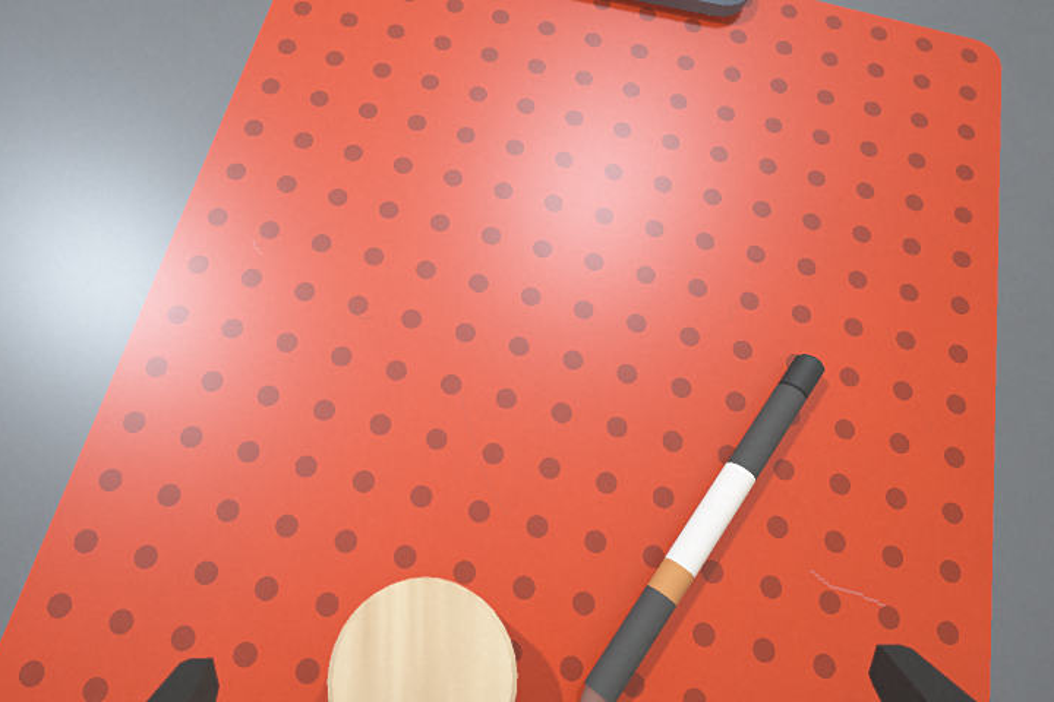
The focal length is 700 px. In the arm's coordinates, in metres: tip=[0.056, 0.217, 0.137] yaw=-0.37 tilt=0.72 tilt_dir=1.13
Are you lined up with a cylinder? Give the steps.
Cylinder: pixel (423, 648)
Where the gripper would land if lowered straight down: (499, 626)
Error right in the picture ≈ -0.019 m
Error up in the picture ≈ -0.003 m
Picture right, in the arm's axes = (cos(yaw), sin(yaw)) = (cos(-0.37), sin(-0.37)) = (0.932, -0.362)
Picture up, in the arm's axes = (-sin(yaw), cos(yaw)) = (0.362, 0.932)
Move = error right × picture right + error up × picture up = -0.019 × (0.932, -0.362) + (-0.003) × (0.362, 0.932) = (-0.019, 0.004) m
Target = tip + move = (0.056, 0.217) + (-0.019, 0.004) = (0.037, 0.221) m
Length of the move = √((-0.019)² + 0.004²) = 0.019 m
Lined up (within 0.02 m)? 0.019 < 0.02, so yes
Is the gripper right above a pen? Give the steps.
Pen: pixel (701, 533)
Where the gripper would land if lowered straight down: (499, 626)
Error right in the picture ≈ 0.052 m
Error up in the picture ≈ 0.021 m
Picture right, in the arm's axes = (cos(yaw), sin(yaw)) = (cos(-0.37), sin(-0.37)) = (0.932, -0.362)
Picture up, in the arm's axes = (-sin(yaw), cos(yaw)) = (0.362, 0.932)
Move = error right × picture right + error up × picture up = 0.052 × (0.932, -0.362) + 0.021 × (0.362, 0.932) = (0.056, 0.001) m
Target = tip + move = (0.056, 0.217) + (0.056, 0.001) = (0.112, 0.218) m
Length of the move = √(0.056² + 0.001²) = 0.056 m
Lined up (within 0.02 m)? 0.056 ≥ 0.02, so no
